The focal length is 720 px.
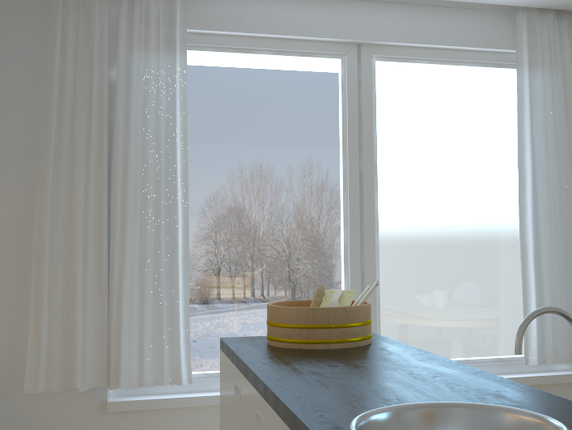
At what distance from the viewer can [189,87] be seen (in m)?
3.91

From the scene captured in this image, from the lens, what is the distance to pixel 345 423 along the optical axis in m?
1.39

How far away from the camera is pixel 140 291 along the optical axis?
3.62m

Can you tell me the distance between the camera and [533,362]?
4.05m

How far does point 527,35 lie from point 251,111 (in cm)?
172

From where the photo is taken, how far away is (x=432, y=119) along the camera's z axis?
4194mm

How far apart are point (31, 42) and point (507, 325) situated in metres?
3.08

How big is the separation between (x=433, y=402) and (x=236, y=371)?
2.94 feet

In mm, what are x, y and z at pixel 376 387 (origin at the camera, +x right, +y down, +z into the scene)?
(218, 413, 1733)

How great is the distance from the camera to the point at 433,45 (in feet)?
13.6

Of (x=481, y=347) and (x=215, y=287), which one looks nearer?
(x=215, y=287)

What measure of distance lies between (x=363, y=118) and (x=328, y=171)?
0.37 m

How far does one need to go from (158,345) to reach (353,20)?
2067 mm

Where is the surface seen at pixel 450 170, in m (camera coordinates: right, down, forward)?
(0.97, -0.26, 4.20)

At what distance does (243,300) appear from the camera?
12.9 feet

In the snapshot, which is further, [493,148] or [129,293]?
[493,148]

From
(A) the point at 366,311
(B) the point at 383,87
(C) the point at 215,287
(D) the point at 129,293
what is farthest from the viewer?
(B) the point at 383,87

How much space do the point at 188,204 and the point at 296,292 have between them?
2.54 ft

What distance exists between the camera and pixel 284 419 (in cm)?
158

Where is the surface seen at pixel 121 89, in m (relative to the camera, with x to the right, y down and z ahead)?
(-0.84, -0.64, 3.67)

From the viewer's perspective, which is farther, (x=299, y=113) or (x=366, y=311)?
(x=299, y=113)

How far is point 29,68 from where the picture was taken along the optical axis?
12.0ft

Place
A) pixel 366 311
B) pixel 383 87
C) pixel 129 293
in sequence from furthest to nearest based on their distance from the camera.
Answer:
pixel 383 87 > pixel 129 293 > pixel 366 311
